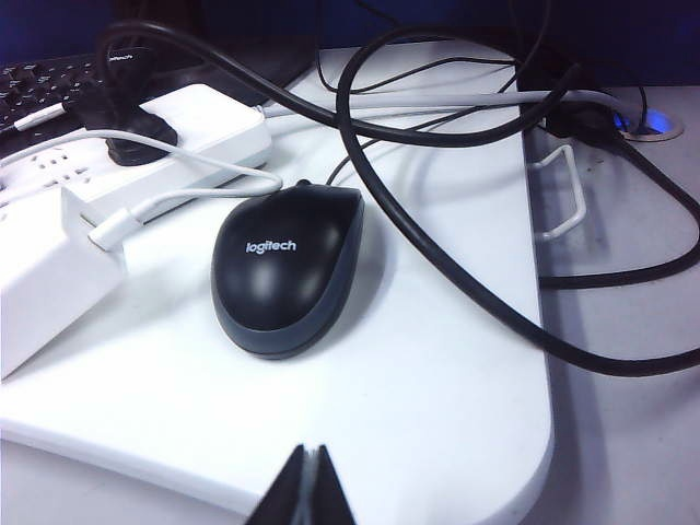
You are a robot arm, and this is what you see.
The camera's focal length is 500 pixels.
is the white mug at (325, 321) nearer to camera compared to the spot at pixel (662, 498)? can't see any white mug
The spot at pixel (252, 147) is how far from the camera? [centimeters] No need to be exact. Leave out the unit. 30
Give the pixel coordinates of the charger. (49, 284)
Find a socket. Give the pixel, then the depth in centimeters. (209, 125), 30 cm
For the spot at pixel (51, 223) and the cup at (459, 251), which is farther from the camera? not in frame
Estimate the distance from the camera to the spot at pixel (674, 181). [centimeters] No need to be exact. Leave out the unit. 36
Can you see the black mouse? yes
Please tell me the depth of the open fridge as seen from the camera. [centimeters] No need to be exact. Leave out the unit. not in frame
